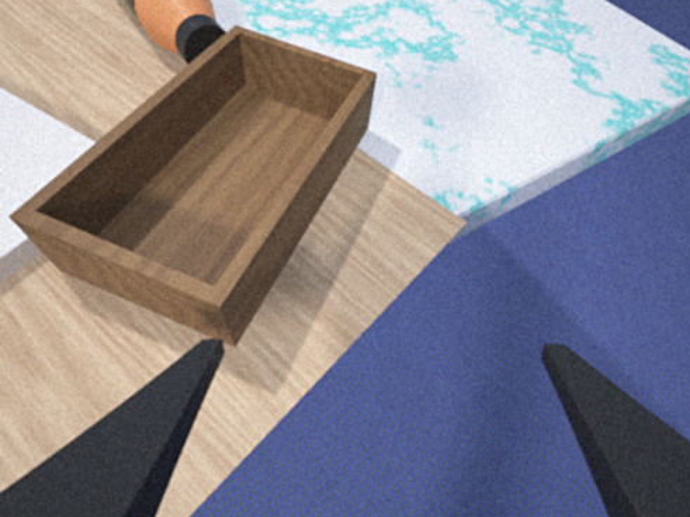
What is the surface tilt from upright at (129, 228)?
90°.

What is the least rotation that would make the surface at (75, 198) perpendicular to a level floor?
0°.

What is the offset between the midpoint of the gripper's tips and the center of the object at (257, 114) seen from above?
5.0 inches.

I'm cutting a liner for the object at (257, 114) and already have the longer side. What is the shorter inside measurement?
3.0 inches.

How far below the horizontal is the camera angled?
57°.

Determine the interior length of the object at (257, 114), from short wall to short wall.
5.7 inches.

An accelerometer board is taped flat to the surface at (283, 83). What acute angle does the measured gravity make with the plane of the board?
0°.

